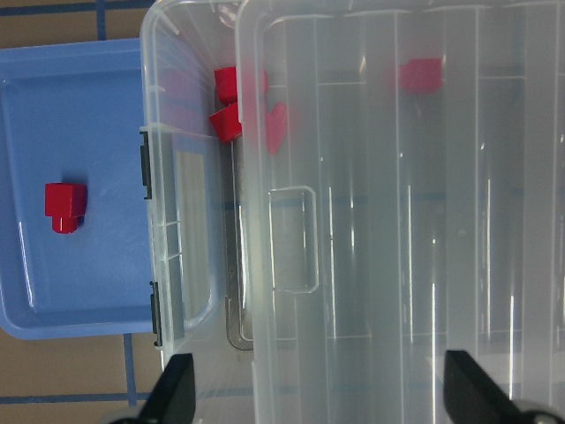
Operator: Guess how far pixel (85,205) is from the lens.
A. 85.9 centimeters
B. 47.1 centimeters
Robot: B
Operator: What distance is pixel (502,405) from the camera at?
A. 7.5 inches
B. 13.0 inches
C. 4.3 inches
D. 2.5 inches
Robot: C
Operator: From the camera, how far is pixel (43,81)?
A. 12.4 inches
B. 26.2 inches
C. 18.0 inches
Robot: C
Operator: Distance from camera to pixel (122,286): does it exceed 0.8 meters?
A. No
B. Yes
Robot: A
